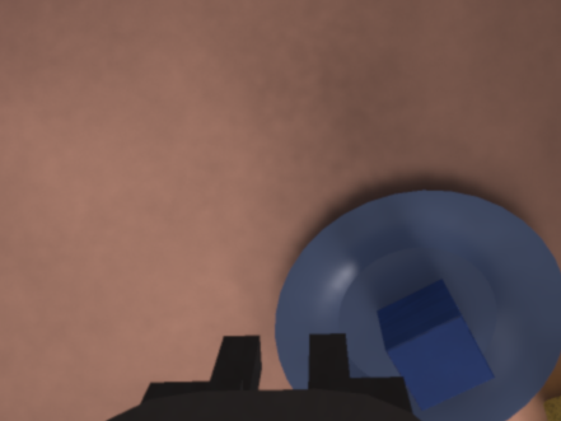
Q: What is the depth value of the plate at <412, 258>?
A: 0.267 meters.
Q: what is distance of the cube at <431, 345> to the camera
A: 0.238 meters.
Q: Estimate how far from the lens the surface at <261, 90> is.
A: 0.250 meters.
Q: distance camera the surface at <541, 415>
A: 0.297 meters.
